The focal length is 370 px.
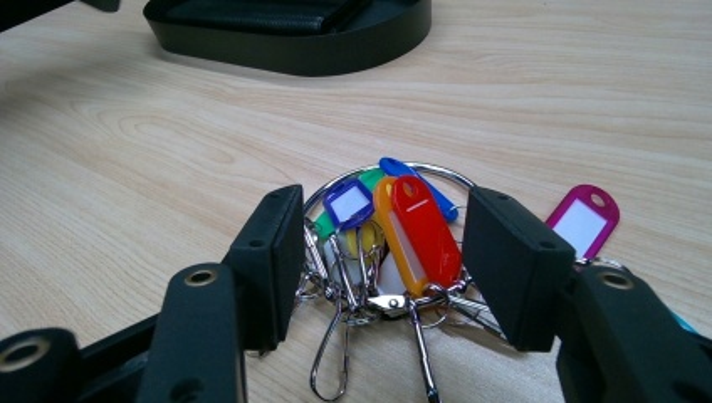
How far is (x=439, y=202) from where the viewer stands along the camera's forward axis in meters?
0.162

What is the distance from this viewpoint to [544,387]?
0.374ft

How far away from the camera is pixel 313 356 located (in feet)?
0.429

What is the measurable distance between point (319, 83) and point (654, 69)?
20.8cm

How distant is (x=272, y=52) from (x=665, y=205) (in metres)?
0.252

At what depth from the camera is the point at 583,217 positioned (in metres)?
0.145

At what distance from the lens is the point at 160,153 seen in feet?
0.766

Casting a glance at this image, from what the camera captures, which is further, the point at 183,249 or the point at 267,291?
the point at 183,249

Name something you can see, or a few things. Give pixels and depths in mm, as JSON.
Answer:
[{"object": "magenta tag", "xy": [581, 220], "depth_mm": 144}]

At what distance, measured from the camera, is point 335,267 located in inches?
5.64

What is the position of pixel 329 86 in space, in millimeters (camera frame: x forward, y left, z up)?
(257, 18, 81)

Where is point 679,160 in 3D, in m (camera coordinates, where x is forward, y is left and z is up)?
(0.167, -0.149, 0.019)

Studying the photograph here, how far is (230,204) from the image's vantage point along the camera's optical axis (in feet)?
0.629

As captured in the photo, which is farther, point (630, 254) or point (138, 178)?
point (138, 178)

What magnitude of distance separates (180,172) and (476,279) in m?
0.185

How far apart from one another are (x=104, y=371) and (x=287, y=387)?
0.074 m

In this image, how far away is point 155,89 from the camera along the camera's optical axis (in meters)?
0.296

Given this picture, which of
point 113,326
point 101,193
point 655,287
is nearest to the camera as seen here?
point 655,287
